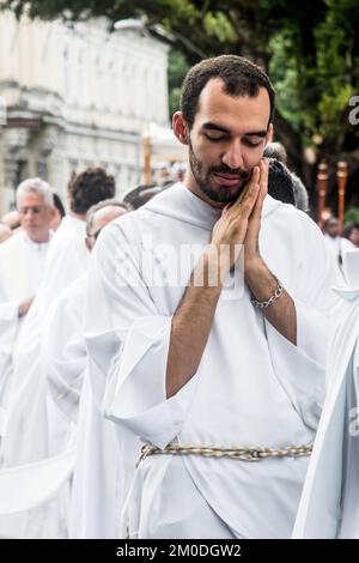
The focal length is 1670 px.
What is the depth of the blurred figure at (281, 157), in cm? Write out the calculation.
Edges: (269, 142), (308, 208)
True size ≈ 28.1 cm
Size in the image = √((308 - 269)² + (208 - 142)²) = 77 px
Distance = focal length · true size / size in the image = 1670 · 28.1 / 77 = 609.4 cm
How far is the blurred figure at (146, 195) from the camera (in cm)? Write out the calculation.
Edges: (133, 209), (171, 182)
True size ≈ 25.4 cm
Size in the image = √((171 - 133)² + (209 - 182)²) = 47 px
Distance = focal length · true size / size in the image = 1670 · 25.4 / 47 = 902.5 cm
